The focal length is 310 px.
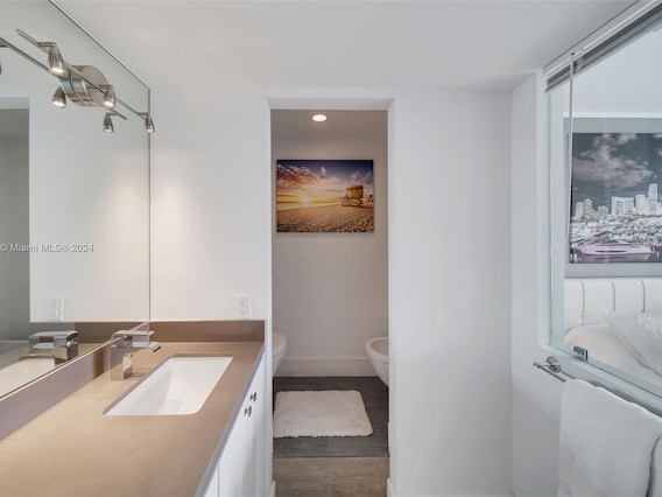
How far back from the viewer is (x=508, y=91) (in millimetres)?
1803

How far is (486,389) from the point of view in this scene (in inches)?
70.9

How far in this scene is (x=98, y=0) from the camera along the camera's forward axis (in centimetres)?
104

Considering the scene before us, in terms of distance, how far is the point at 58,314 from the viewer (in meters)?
1.15

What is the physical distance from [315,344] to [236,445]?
2.15 meters

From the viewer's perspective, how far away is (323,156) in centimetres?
319

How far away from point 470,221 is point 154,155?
1.79 metres

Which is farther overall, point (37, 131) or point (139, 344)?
point (139, 344)

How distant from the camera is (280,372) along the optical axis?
3.22m

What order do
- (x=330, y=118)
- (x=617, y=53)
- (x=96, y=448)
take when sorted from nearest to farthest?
(x=96, y=448), (x=617, y=53), (x=330, y=118)

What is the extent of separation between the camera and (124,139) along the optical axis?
152 cm

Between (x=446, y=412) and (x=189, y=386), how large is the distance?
4.55 feet

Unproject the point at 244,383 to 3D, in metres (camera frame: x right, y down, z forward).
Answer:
(-0.35, 0.54, 1.25)

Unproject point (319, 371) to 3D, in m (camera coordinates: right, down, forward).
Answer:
(-0.12, 1.27, 3.23)

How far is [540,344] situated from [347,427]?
58.2 inches

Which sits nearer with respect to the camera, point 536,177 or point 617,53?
point 617,53

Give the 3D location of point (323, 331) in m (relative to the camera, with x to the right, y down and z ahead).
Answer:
(-0.09, 0.87, 3.26)

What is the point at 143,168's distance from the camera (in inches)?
64.5

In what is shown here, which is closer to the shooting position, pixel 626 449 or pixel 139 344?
pixel 626 449

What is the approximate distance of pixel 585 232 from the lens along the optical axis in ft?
4.68

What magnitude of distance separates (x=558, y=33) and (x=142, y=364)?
2293 millimetres

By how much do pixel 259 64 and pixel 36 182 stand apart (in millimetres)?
1024

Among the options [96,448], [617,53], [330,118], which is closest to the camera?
[96,448]
